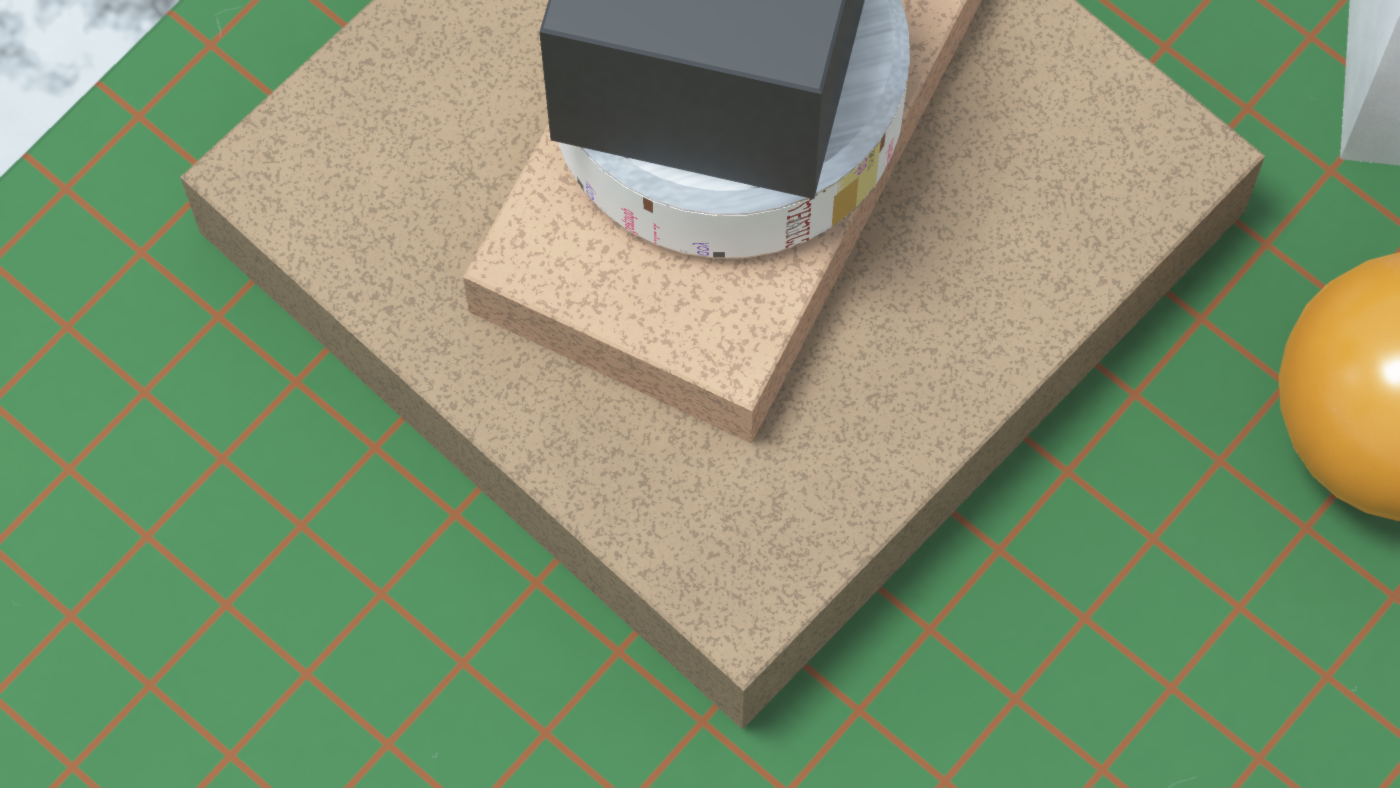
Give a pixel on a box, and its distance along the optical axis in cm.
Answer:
[882, 385], 84.7 cm

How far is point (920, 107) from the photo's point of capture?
0.863 m

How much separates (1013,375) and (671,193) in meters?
0.103

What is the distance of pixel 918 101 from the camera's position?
855 mm

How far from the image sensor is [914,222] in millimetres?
862

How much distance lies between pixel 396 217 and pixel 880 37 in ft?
0.435

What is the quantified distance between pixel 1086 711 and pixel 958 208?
0.127 meters

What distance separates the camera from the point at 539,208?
0.837 meters

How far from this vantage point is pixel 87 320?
893mm

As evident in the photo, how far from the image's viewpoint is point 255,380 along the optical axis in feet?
2.911

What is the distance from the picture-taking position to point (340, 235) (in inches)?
33.91

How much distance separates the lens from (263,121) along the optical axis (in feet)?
2.861

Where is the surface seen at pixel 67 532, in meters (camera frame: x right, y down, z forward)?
(-0.158, 0.035, 0.873)

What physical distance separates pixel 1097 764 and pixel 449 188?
0.213 metres

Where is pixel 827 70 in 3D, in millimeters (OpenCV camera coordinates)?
(27, -69, 748)
